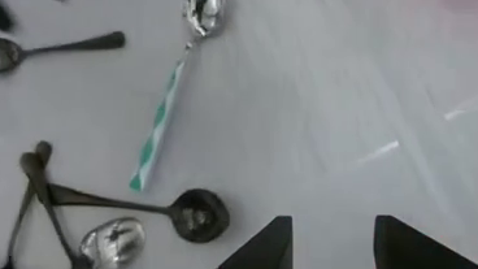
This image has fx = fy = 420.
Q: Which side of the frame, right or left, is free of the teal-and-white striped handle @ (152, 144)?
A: right
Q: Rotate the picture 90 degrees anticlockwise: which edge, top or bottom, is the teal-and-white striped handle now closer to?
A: bottom
